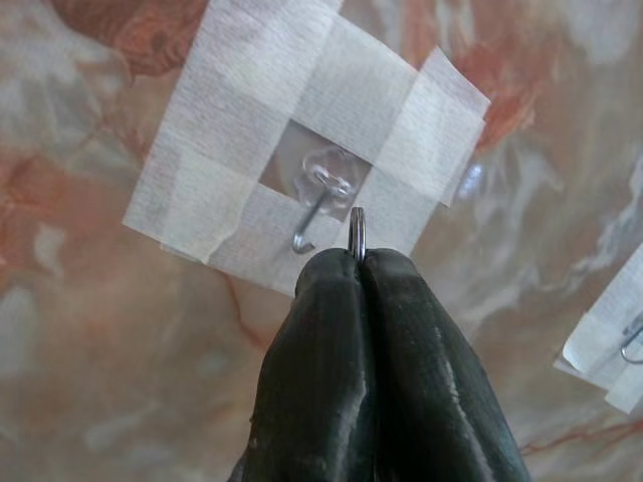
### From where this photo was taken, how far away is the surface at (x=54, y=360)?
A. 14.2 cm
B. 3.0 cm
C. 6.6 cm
A

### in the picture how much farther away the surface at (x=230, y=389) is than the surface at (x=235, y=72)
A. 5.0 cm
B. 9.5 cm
A

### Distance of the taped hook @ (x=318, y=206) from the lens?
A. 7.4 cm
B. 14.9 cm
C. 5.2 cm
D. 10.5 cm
B

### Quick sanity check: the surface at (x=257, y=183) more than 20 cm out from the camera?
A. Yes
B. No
B

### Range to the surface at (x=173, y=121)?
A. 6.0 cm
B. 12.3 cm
B

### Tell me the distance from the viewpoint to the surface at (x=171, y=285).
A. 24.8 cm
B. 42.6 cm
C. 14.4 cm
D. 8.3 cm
C

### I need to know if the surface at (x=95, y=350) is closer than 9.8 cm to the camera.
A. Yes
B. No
B

